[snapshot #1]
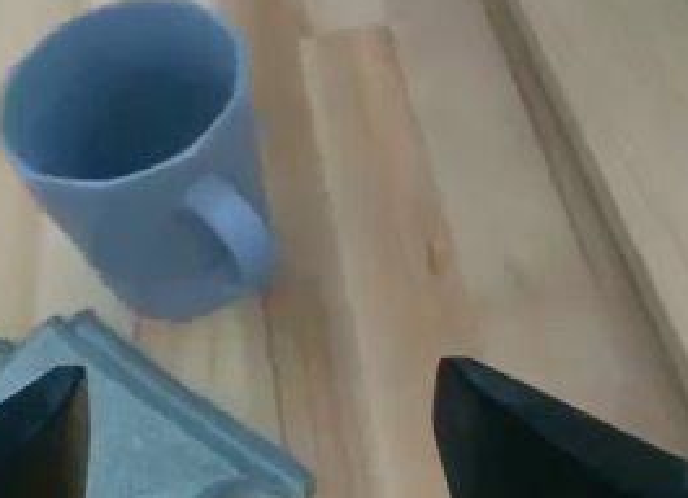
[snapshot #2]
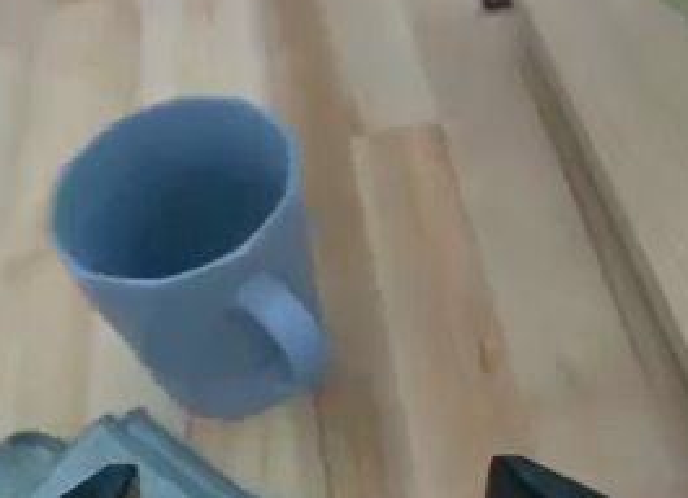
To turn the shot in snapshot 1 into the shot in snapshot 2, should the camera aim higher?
yes

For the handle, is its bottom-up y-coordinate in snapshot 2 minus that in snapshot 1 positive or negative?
negative

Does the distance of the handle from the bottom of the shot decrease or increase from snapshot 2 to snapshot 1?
increase

